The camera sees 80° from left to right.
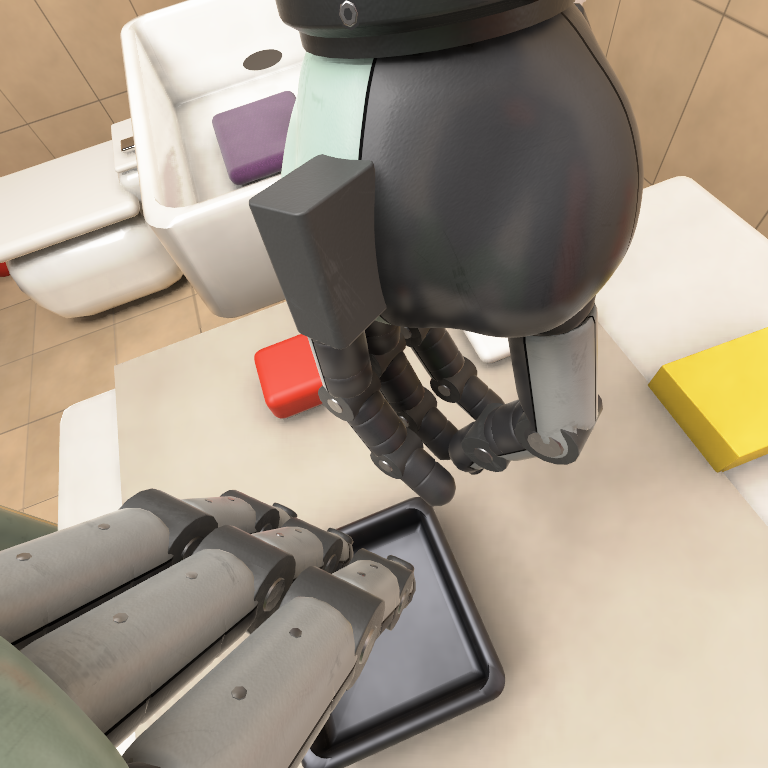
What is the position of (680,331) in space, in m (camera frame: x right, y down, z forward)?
(0.224, -0.040, 0.347)

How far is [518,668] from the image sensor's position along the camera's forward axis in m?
0.250

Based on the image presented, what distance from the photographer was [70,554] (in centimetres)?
8.3

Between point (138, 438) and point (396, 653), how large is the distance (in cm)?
24.7

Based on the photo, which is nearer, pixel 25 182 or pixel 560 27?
pixel 560 27

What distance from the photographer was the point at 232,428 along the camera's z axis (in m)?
0.351

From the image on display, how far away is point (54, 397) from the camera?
153.0 cm

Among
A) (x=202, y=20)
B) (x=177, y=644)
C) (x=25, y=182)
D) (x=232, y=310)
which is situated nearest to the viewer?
(x=177, y=644)

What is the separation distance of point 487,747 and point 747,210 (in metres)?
1.126

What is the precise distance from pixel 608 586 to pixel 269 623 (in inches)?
9.75

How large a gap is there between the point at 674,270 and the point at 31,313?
2106 millimetres

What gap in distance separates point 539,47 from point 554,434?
99mm

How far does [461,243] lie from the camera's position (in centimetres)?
8.9

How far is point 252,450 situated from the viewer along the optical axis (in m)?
0.339

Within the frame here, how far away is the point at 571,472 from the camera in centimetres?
30.0

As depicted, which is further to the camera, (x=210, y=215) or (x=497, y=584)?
(x=210, y=215)

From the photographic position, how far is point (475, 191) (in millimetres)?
85

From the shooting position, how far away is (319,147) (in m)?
0.090

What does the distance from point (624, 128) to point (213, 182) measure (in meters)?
0.978

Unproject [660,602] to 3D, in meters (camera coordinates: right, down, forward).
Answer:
(0.154, 0.122, 0.257)

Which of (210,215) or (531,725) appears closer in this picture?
(531,725)

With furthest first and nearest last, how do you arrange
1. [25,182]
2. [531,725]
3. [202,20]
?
[25,182]
[202,20]
[531,725]

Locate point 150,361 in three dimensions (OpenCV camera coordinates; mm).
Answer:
(-201, -19, 396)
